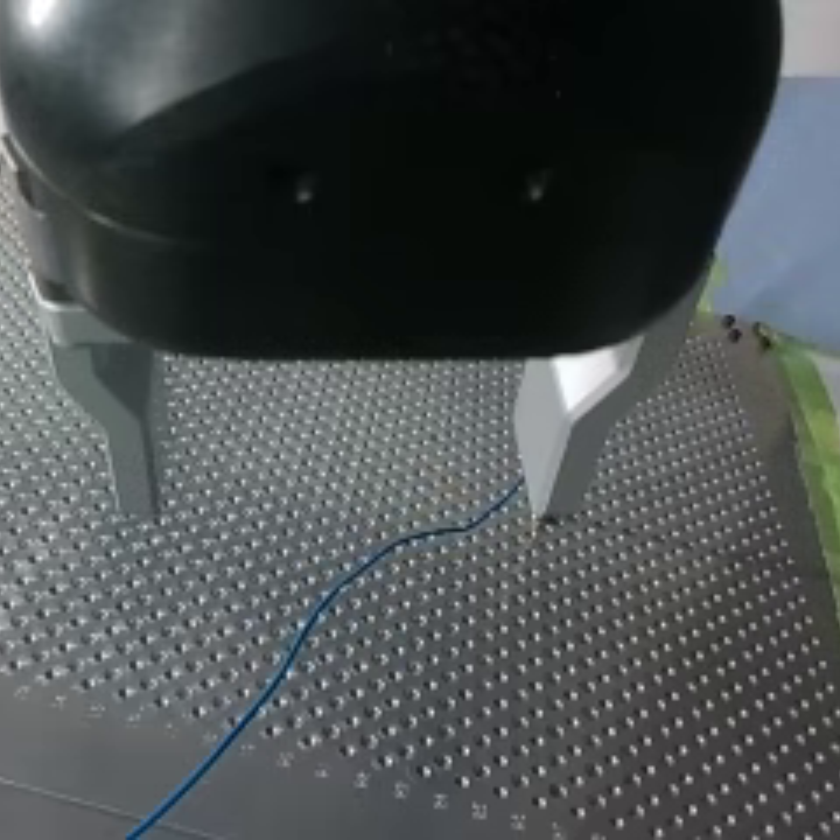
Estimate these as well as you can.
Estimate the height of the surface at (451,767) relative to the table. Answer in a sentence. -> Relative to the table, the height of the surface at (451,767) is 0.0 cm.
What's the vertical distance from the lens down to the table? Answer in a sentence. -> The camera is 43.5 cm above the table.
